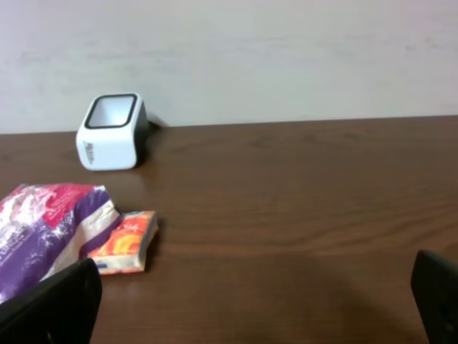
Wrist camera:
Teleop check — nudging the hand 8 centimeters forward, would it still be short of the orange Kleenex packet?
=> yep
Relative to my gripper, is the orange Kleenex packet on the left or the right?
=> left
